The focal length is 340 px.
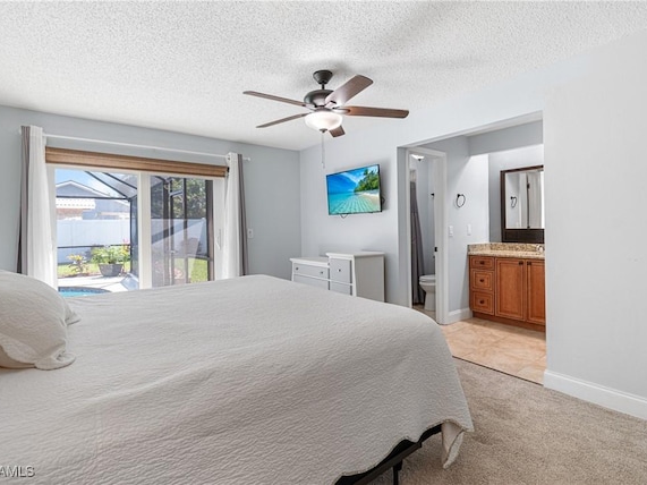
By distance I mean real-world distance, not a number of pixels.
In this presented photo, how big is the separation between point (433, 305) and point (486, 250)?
3.41 feet

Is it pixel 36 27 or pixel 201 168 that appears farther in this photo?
pixel 201 168

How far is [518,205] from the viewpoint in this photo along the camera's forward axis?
4.58m

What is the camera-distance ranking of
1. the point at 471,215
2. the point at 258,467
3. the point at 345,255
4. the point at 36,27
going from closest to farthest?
the point at 258,467
the point at 36,27
the point at 345,255
the point at 471,215

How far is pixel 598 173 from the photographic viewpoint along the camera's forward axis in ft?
7.67

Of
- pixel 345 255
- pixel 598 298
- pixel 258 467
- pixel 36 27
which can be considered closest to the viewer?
pixel 258 467

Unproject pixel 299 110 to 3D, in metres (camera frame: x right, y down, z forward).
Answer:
(-0.24, -1.33, 3.46)

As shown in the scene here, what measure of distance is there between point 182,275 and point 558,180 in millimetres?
4096

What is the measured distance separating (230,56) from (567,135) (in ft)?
8.02

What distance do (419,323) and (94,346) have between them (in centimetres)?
140

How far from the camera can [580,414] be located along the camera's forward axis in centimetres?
222

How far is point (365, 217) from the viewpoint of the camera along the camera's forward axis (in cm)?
433

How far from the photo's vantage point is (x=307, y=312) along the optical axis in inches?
70.0

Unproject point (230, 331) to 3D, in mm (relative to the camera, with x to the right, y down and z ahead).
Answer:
(-405, 388, 1482)

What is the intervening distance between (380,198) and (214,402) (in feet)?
10.9

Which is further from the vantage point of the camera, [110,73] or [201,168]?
[201,168]

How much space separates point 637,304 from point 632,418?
2.33 feet

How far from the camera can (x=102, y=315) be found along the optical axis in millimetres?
1755

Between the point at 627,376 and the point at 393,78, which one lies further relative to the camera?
the point at 393,78

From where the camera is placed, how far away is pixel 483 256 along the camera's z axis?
4.36 metres

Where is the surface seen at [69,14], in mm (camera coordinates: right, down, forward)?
(-1397, -1256, 1860)

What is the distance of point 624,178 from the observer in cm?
222

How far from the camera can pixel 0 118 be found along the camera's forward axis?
125 inches
